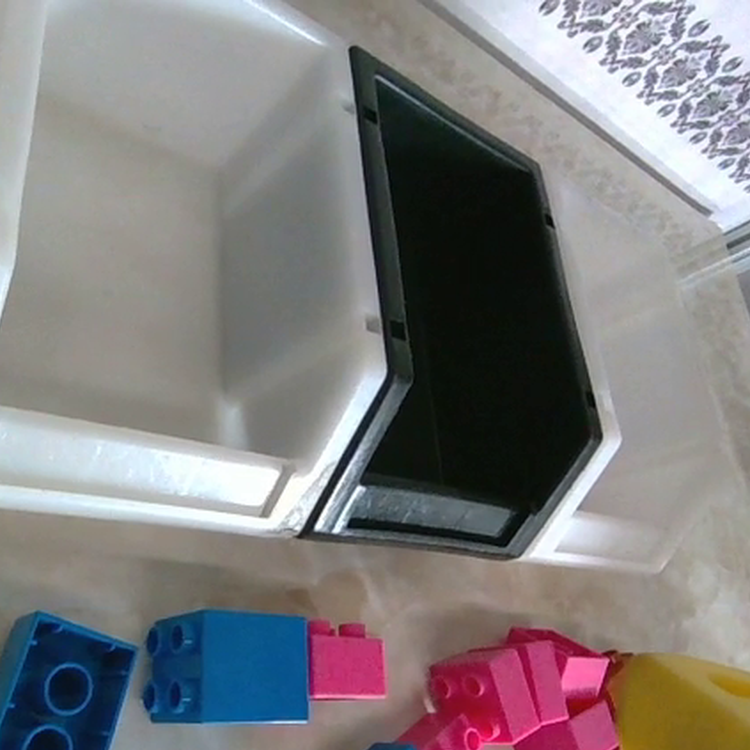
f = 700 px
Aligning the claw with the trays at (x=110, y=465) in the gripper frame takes 4.7 cm to the left and 2.1 cm down.
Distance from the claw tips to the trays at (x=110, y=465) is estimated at 11.2 cm.
